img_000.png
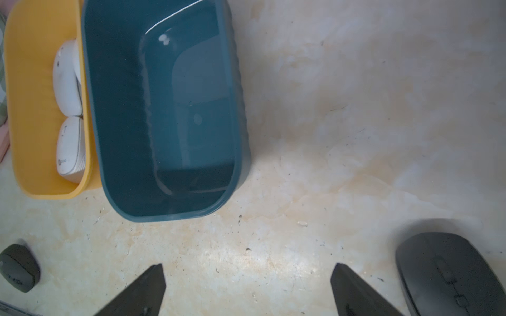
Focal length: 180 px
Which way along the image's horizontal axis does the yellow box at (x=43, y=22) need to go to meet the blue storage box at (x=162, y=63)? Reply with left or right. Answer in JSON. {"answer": "right"}
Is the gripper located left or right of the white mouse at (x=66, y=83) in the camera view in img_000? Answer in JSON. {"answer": "right"}
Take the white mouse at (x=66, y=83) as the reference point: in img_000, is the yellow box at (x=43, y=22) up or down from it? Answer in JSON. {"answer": "up"}
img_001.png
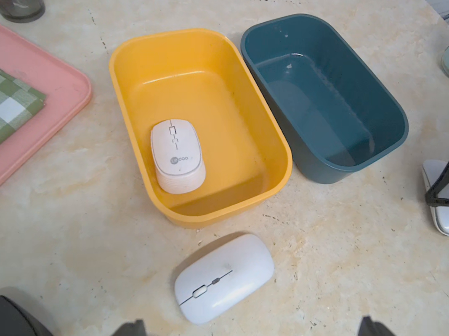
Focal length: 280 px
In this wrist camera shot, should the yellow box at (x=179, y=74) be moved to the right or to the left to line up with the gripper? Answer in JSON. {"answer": "right"}
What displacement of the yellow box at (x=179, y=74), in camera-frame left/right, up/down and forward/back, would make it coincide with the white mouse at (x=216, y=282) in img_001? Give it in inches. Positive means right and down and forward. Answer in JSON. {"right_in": 2.5, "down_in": 9.3, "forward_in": -5.0}
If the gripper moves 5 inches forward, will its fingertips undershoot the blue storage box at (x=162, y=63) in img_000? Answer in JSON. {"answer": true}
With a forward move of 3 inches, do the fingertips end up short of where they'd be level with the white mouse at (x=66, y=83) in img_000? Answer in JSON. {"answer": true}
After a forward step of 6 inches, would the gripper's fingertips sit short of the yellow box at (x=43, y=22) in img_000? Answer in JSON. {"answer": true}
